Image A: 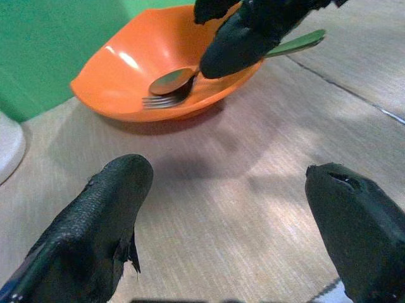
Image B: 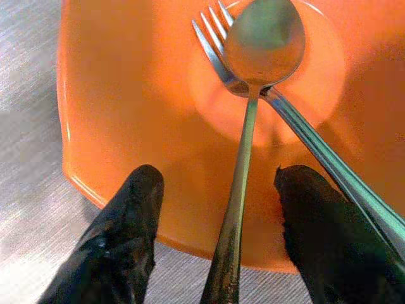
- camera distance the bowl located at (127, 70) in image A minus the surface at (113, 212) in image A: 223 mm
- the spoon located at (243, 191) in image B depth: 90 mm
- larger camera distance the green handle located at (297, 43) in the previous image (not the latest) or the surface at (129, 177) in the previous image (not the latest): The green handle located at (297, 43) in the previous image (not the latest)
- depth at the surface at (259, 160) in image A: 213 mm
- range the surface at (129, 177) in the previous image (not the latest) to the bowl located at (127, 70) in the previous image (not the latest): 242 mm
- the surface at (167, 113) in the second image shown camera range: 132 mm
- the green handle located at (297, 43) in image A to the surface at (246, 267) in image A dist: 158 mm
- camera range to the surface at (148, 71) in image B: 134 mm
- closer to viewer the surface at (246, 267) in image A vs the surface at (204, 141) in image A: The surface at (246, 267) in image A
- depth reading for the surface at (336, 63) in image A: 259 mm
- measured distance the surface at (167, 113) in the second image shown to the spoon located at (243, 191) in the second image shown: 63 mm
